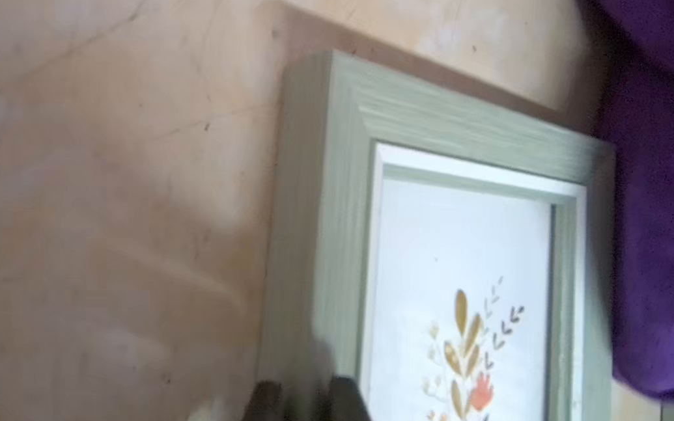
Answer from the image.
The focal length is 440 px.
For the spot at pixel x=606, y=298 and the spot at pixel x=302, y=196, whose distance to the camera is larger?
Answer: spot at pixel x=606, y=298
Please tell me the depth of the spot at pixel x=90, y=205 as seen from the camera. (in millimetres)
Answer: 80
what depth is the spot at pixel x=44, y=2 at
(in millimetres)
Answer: 72
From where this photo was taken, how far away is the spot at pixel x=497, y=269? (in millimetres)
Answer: 149
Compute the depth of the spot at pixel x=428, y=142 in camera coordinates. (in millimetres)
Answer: 117
